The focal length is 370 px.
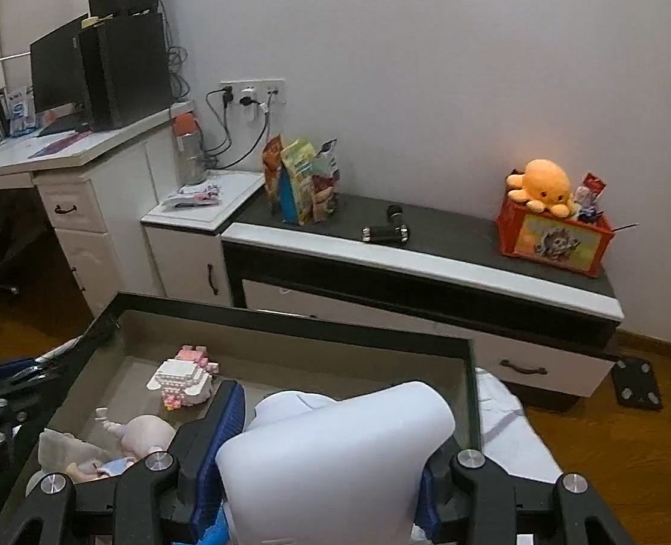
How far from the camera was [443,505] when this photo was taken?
0.212ft

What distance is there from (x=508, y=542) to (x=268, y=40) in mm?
1247

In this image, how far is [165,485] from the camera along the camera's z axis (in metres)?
0.06

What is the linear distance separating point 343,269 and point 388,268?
0.13m

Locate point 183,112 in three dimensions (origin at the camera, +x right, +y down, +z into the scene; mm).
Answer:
(-518, -570, 1135)

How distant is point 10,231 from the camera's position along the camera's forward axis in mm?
1283

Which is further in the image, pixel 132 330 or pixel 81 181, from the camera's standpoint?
pixel 81 181

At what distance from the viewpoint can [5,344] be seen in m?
1.13

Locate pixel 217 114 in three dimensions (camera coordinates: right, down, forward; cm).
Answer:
(-40.5, -56.5, 117.7)

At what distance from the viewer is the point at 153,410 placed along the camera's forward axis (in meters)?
0.24

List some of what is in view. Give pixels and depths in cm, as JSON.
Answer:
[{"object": "box", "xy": [289, 320], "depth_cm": 25.3}]

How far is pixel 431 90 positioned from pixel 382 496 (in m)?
1.10

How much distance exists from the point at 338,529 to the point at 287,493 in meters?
0.02

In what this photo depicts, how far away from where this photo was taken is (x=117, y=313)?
26.2 centimetres

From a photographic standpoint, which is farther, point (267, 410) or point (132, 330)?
point (132, 330)

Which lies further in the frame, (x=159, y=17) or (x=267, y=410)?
(x=159, y=17)

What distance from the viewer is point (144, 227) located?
106.8 cm

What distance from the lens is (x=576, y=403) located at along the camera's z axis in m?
1.00
